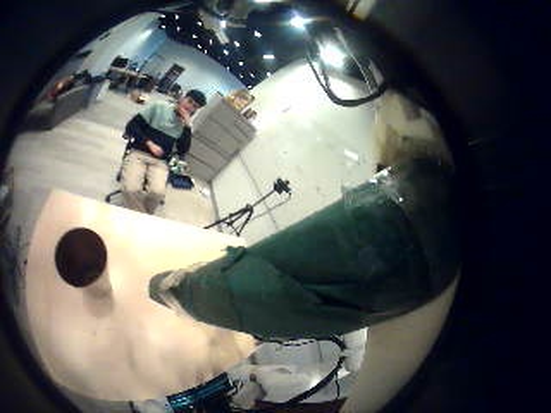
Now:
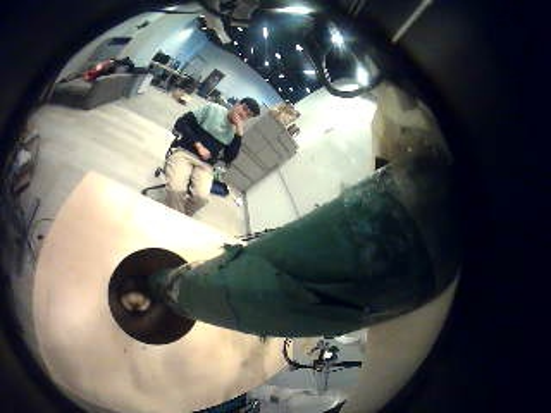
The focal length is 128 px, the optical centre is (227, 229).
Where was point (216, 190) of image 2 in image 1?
[181, 184]
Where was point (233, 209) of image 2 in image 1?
[200, 200]
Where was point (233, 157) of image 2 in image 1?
[185, 150]
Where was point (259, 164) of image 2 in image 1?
[220, 152]
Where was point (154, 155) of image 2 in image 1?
[113, 160]
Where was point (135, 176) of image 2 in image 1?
[97, 184]
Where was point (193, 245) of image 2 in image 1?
[143, 237]
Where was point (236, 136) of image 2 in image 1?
[186, 129]
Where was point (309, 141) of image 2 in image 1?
[267, 123]
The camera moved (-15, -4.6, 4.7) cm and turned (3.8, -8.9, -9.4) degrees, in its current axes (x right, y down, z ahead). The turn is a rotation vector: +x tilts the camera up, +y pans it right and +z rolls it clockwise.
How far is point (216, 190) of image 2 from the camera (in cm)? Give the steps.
Match in image 1: (181, 184)
Lens distortion: small
With the camera's turn undone = (181, 184) rotated by (-3.8, 8.9, 9.4) degrees = (210, 190)
Disparity in x = 210 − 216 = -6 px, too small to triangulate
Depth by eye ≈ 191.3 cm
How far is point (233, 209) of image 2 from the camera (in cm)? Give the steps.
Match in image 1: (200, 200)
Lens distortion: small
With the camera's turn undone = (200, 200) rotated by (-3.8, 8.9, 9.4) degrees = (225, 207)
Disparity in x = 225 − 233 = -8 px, too small to triangulate
Depth by eye ≈ 214.3 cm
